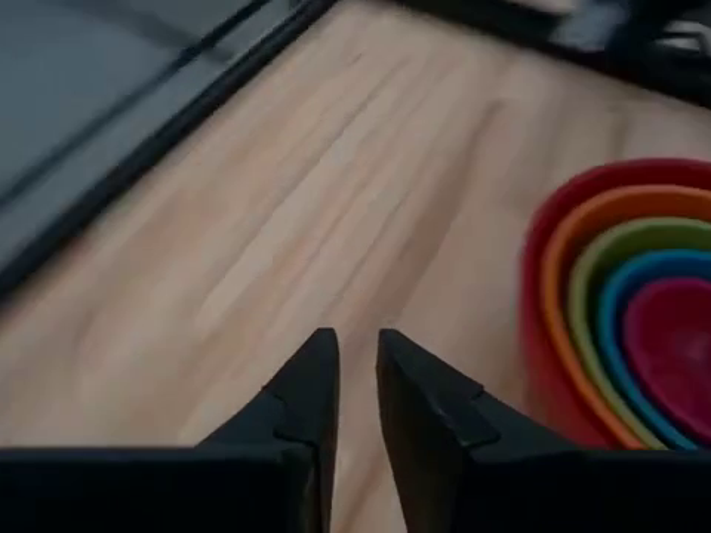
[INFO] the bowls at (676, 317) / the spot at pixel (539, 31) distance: 44.4 cm
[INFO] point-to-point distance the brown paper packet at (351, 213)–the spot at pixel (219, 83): not visible
